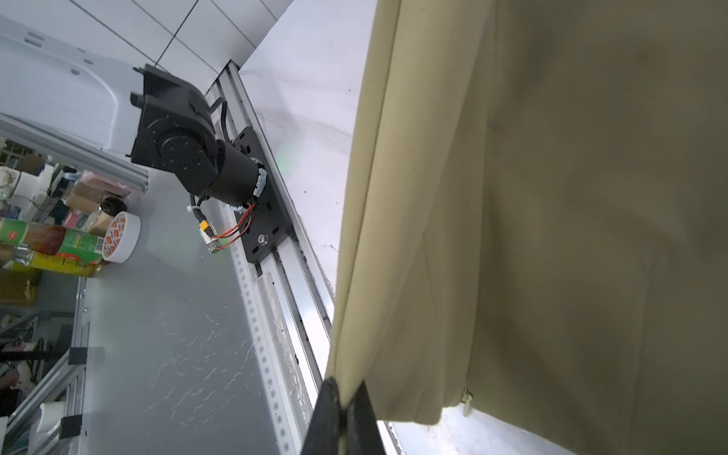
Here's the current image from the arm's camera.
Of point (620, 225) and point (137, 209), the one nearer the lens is point (620, 225).
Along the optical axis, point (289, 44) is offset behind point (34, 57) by 0.275 m.
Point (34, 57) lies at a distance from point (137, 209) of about 0.459 m.
